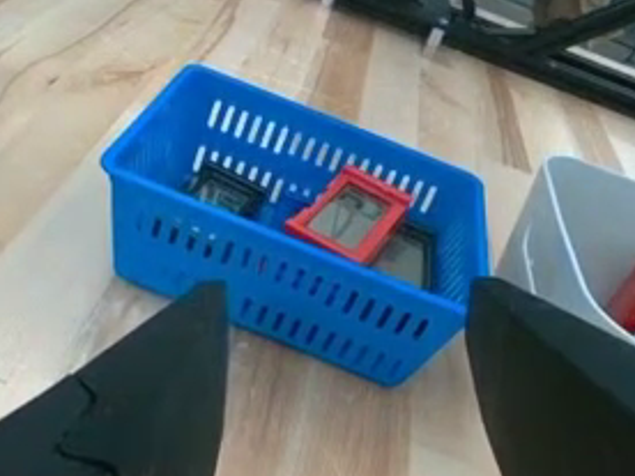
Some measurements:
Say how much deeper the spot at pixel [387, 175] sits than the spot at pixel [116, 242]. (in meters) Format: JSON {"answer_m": 0.077}
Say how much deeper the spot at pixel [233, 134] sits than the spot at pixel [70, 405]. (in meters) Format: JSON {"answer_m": 0.298}
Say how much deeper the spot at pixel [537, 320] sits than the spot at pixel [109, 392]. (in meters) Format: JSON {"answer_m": 0.020}
